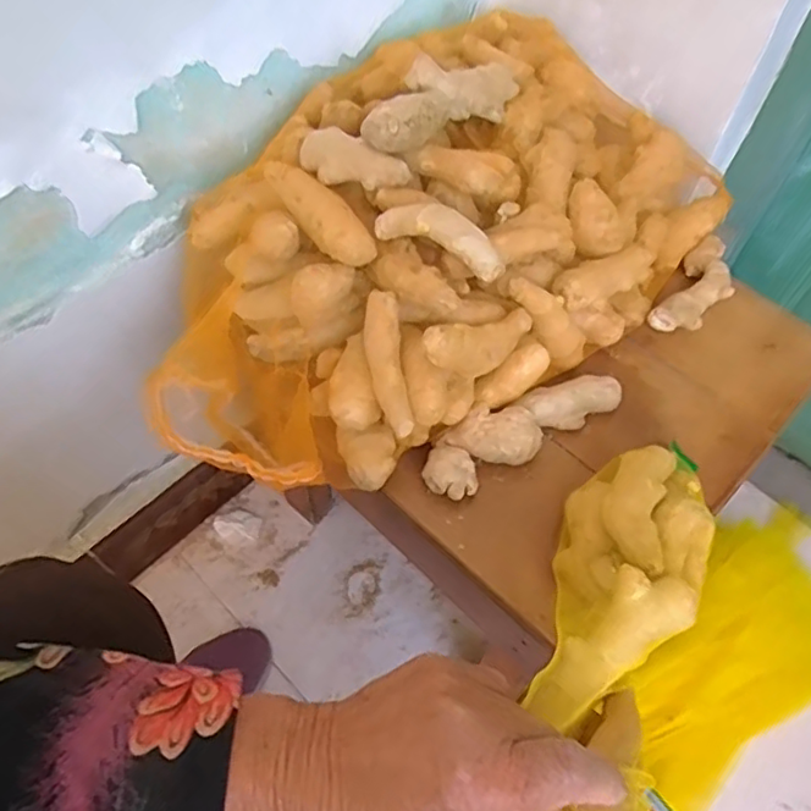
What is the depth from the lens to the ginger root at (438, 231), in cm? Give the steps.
Opposite edges: (378, 216), (504, 266)
Physical size across the line of sight ≈ 9.1 cm
Apparent size = √((504 - 378)² + (266 - 216)²) = 136 px
Focal length ≈ 690 px
Depth = focal length · physical size / apparent size = 690 · 9.1 / 136 = 46.2 cm
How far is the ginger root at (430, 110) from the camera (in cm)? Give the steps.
Opposite edges: (360, 128), (513, 74)
Physical size across the line of sight ≈ 11.7 cm
Apparent size = √((513 - 360)² + (128 - 74)²) = 162 px
Depth = focal length · physical size / apparent size = 690 · 11.7 / 162 = 49.8 cm
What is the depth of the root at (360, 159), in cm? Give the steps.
Opposite edges: (303, 139), (405, 185)
Physical size across the line of sight ≈ 7.8 cm
Apparent size = √((405 - 303)² + (185 - 139)²) = 112 px
Depth = focal length · physical size / apparent size = 690 · 7.8 / 112 = 48.1 cm
